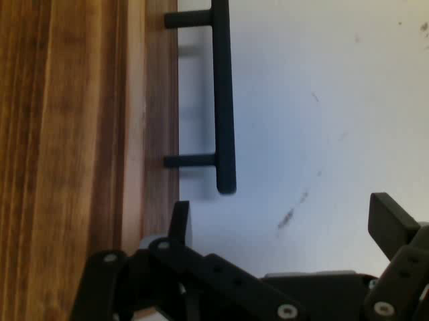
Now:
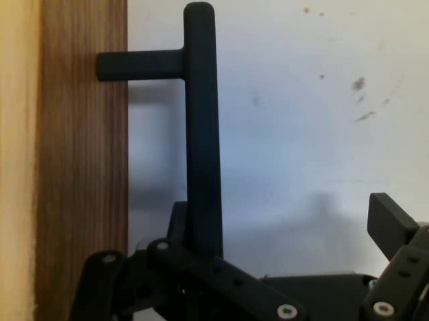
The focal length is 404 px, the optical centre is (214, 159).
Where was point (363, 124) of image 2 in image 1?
out of view
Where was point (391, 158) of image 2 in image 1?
out of view
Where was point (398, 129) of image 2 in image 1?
out of view
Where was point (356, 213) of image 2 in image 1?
out of view
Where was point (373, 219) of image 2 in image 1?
on the gripper
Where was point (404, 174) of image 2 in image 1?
out of view
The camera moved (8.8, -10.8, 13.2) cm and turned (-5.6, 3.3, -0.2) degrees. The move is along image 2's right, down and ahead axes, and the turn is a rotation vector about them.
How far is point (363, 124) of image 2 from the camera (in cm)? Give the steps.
In image 1: out of view, so can't triangulate
Depth ~ 23.8 cm
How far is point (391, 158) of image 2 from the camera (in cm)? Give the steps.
In image 1: out of view, so can't triangulate
Depth ~ 23.4 cm
